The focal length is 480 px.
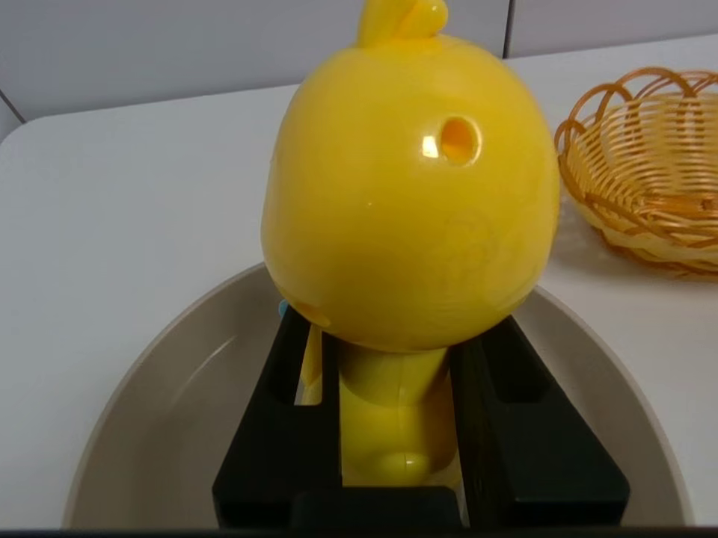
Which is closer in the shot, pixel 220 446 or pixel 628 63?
pixel 220 446

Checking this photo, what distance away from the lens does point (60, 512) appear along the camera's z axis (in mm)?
203

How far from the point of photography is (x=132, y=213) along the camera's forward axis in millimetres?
317

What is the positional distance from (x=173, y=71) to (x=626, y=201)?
13.46 inches

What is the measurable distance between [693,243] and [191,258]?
0.829ft

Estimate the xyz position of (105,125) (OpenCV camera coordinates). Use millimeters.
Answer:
(-210, -118, 388)

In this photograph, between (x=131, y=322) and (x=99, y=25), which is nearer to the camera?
(x=131, y=322)

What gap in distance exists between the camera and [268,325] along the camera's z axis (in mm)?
238

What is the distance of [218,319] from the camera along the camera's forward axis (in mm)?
229

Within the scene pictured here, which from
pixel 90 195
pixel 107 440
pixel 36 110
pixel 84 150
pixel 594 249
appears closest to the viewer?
pixel 107 440

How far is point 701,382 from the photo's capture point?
0.692 feet

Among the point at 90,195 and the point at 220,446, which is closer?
the point at 220,446

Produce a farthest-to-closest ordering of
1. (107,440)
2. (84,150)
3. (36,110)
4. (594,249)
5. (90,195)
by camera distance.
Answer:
(36,110), (84,150), (90,195), (594,249), (107,440)

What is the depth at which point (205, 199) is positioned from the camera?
318 mm

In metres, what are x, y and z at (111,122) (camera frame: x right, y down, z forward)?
(-0.206, -0.122, 0.390)

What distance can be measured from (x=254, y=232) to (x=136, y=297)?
0.256 feet

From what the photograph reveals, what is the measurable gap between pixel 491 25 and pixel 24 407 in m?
0.383

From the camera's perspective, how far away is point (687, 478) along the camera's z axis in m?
0.189

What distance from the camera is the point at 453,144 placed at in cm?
6.8

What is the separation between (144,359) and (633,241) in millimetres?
226

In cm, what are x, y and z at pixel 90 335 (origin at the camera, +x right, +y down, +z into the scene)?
(-14.7, 3.7, 25.9)

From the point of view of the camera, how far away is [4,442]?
22.6cm

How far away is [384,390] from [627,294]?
19.3 cm
